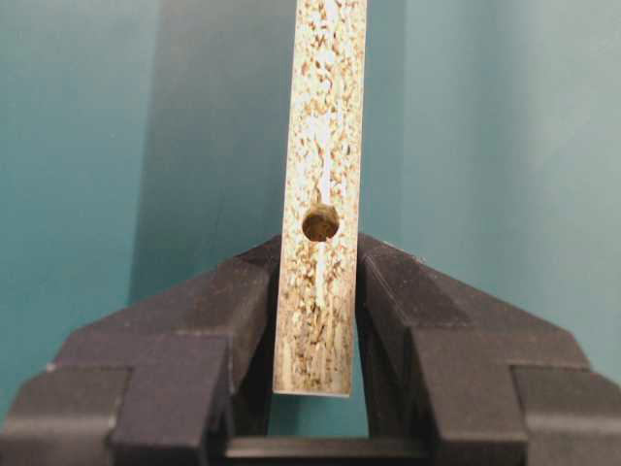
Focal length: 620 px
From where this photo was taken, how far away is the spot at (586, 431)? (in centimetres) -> 6.9 cm.
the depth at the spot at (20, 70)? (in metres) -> 0.177 m.
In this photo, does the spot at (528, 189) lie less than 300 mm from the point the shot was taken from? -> Yes.
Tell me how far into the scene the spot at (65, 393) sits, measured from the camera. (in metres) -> 0.075 m.
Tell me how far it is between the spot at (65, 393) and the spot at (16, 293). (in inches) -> 4.1 in.
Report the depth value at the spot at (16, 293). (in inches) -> 6.5 in.
